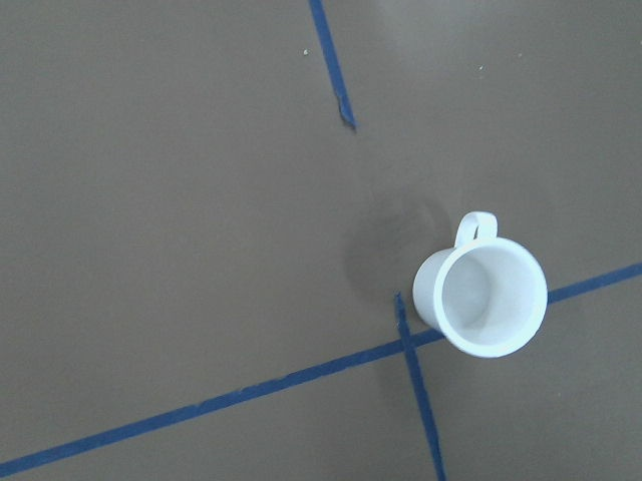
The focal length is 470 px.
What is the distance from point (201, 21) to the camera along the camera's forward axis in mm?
366

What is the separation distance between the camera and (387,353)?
371mm

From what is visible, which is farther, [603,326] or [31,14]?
[603,326]

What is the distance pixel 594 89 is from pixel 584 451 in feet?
0.999

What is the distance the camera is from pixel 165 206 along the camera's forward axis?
359mm

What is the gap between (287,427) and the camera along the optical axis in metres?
0.361

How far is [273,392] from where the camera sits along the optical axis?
0.361 m

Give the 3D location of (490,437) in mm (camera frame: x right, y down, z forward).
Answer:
(137, 158, 376)

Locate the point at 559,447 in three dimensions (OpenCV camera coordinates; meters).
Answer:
(0.196, 0.169, 0.381)

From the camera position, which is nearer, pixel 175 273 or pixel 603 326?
pixel 175 273

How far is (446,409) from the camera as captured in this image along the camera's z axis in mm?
373

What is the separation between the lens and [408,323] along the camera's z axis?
37.4 centimetres

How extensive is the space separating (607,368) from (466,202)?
0.599 ft

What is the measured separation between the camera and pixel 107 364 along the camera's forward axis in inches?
13.80

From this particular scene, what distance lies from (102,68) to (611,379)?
481 mm

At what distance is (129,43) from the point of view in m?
0.360

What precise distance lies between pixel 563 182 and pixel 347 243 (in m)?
0.190

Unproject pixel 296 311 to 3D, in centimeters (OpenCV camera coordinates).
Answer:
(-1.9, 5.4, 36.5)

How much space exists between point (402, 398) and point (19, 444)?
291 millimetres

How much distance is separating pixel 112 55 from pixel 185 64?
5.5cm

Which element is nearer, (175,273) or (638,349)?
(175,273)
